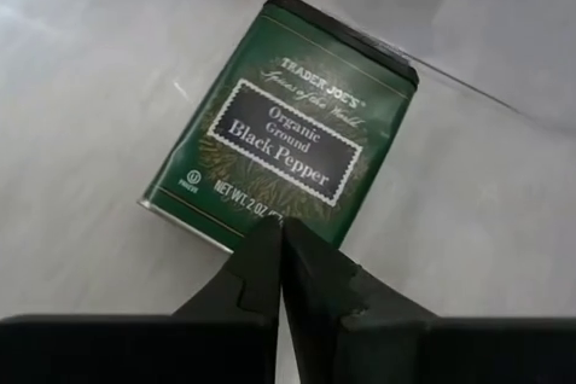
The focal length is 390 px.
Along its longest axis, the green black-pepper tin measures 70 mm.
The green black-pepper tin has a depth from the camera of 102 mm.
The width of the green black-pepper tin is 49 mm.
